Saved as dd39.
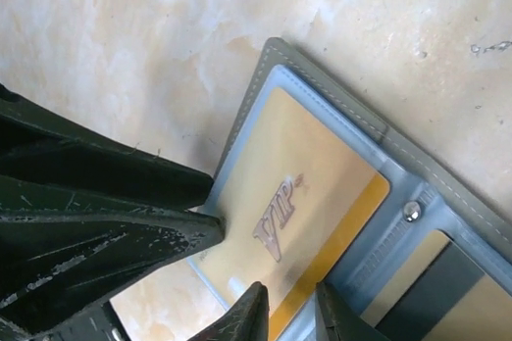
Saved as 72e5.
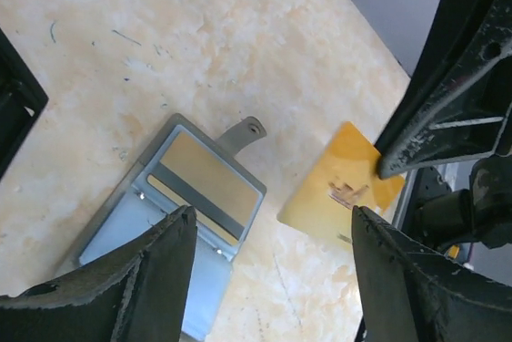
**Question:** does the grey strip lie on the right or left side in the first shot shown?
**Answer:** right

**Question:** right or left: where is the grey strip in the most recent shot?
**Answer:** left

